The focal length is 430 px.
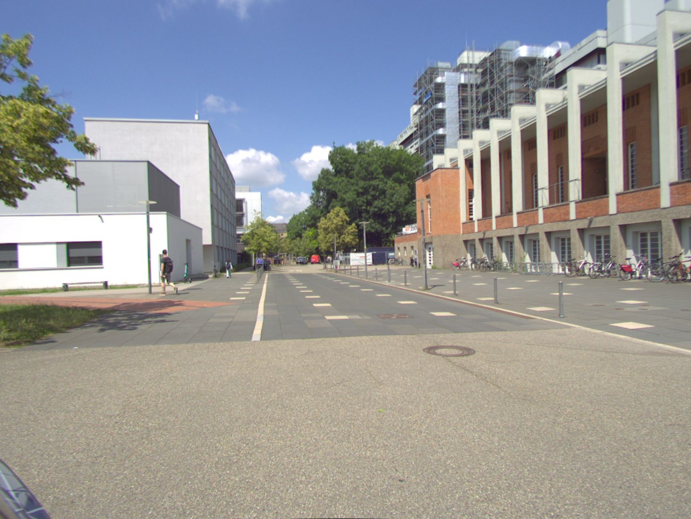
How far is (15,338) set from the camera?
811 centimetres

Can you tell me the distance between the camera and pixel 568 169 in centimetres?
2874

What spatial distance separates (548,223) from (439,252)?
12935mm

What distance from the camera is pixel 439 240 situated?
39.0m

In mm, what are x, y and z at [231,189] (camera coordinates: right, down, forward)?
(-19922, -11818, 75066)

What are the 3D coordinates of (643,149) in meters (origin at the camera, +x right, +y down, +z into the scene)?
(15.86, -5.66, 23.05)

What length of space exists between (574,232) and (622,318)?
17066 mm

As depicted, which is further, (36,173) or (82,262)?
(82,262)

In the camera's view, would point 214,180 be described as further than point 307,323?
Yes

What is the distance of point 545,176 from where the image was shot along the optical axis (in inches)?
1085

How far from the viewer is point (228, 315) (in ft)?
37.0

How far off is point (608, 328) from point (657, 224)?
49.6 ft

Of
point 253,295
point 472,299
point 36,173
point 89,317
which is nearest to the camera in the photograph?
point 36,173

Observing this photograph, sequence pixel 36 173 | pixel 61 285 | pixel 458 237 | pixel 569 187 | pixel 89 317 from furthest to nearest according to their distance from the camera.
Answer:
1. pixel 458 237
2. pixel 569 187
3. pixel 61 285
4. pixel 89 317
5. pixel 36 173

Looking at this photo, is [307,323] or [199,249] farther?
[199,249]

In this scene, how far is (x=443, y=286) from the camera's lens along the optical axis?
21083 millimetres

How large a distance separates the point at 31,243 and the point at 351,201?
148 feet

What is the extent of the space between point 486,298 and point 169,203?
2839cm

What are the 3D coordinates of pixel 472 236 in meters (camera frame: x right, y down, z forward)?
(10.98, -1.91, 37.26)

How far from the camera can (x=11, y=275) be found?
25583 millimetres

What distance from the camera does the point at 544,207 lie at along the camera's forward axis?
27.6 m

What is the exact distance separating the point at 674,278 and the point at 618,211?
18.1 feet

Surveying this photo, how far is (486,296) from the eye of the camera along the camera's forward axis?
1586 cm
